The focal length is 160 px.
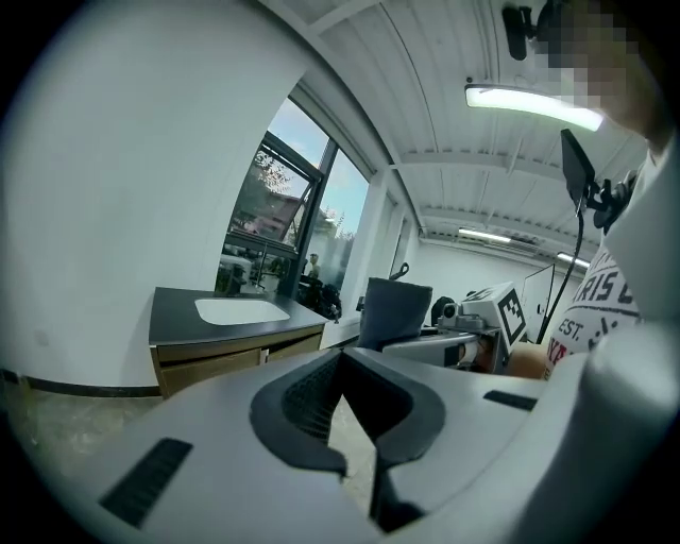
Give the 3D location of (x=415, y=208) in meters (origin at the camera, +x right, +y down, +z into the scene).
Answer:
(1.705, -1.368, 3.258)

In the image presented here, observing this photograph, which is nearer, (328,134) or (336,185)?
(328,134)

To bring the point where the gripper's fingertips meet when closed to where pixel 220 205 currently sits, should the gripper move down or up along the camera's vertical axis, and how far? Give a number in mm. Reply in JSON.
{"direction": "up", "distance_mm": 417}

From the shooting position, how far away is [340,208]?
2.047 metres

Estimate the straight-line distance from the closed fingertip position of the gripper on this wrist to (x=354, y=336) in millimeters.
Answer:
2586

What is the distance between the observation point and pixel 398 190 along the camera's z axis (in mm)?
2650

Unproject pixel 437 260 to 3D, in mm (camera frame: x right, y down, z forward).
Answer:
(2635, -250, 3941)

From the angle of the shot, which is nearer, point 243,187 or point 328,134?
point 243,187

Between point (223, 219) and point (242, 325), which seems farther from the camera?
point (223, 219)

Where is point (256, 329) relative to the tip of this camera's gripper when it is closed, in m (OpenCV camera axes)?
(-0.352, 0.196, 0.494)

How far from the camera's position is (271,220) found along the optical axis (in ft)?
4.443

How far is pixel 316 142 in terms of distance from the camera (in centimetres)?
151.7

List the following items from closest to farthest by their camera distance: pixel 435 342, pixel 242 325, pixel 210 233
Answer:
pixel 435 342 < pixel 242 325 < pixel 210 233

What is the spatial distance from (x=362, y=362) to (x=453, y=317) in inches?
6.26

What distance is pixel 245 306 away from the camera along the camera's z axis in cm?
83.5

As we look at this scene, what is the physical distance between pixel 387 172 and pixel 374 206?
2.048ft

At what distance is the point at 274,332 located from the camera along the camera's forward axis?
25.29 inches

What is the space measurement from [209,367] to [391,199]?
3.360 meters

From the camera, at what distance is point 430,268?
4.018 meters

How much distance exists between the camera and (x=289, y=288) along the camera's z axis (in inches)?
64.10

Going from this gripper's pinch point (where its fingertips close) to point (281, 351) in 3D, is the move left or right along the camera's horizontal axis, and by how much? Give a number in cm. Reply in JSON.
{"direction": "left", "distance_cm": 27.1}

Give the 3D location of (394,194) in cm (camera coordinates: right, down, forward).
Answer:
(104.4, -142.0, 278.5)

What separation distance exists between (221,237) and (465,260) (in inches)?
189.33

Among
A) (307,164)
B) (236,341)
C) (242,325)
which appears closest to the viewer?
(236,341)

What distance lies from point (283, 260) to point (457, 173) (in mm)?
2859

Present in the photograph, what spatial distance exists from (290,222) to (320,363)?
5.230 ft

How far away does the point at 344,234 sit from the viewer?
225.2 centimetres
